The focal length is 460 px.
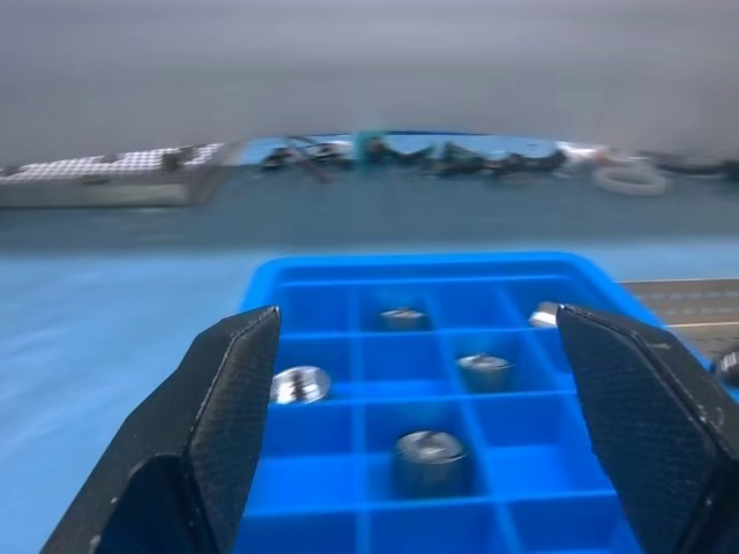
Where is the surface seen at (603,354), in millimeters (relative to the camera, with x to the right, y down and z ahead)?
(43, 15, 85)

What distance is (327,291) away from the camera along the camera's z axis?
0.33 m

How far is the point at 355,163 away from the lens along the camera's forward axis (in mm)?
797

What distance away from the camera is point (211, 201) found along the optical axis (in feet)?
2.13

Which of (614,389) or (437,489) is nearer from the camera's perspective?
(614,389)

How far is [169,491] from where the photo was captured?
61 mm

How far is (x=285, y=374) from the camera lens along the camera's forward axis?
0.26 metres

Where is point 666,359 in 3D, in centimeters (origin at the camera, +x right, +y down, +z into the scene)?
(4.7, 1.4, 7.2)

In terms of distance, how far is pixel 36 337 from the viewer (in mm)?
355

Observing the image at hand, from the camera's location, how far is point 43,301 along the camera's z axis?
1.325ft

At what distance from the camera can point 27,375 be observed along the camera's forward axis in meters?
0.31

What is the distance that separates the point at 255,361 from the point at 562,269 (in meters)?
0.30

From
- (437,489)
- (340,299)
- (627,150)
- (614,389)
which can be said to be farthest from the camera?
(627,150)

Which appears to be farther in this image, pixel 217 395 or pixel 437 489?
pixel 437 489

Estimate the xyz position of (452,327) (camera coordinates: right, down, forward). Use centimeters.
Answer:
(5.7, 3.8, 32.8)

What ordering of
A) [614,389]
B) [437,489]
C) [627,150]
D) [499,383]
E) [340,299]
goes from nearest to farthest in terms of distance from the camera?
[614,389] → [437,489] → [499,383] → [340,299] → [627,150]

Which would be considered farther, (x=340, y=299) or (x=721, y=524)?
(x=340, y=299)

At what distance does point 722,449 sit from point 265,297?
0.27 m

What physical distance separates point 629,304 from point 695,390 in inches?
9.64

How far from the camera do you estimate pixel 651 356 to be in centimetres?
7.4

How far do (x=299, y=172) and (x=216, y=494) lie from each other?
73.3 cm

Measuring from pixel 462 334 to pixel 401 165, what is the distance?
545 mm
